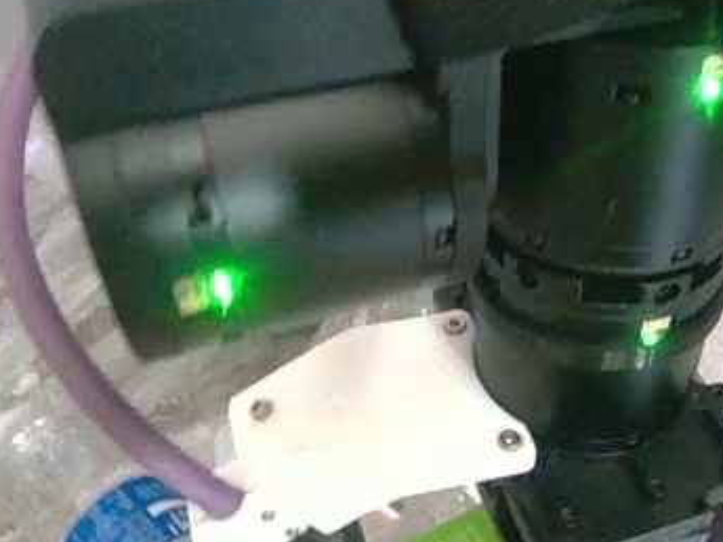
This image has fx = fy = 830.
Question: How far back from the surface at [621, 303] is the surface at [326, 419] along the optical axis? In inches, please.
Answer: 1.6 in

Question: Distance of the surface at [219, 379] relative to the surface at [621, 303]? In inches, please.
Answer: 14.3 in

Question: How far into the scene is the surface at [19, 473], counting from the camera? In inches, please.
Answer: 19.4 in

